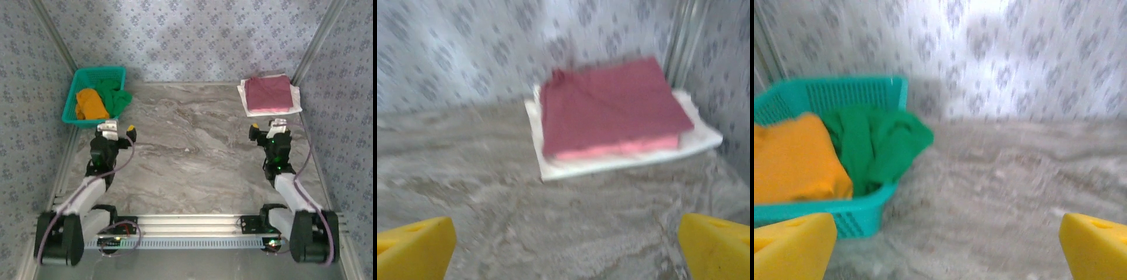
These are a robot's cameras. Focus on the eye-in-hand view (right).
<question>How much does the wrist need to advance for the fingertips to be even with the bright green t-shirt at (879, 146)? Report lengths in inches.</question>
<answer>approximately 7.6 in</answer>
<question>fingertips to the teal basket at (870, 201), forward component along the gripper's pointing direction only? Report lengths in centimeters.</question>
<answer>approximately 9.8 cm</answer>
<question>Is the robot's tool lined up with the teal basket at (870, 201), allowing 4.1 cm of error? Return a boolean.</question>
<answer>false</answer>
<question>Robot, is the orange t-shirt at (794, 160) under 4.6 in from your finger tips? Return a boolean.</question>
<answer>false</answer>
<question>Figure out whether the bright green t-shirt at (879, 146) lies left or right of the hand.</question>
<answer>left</answer>
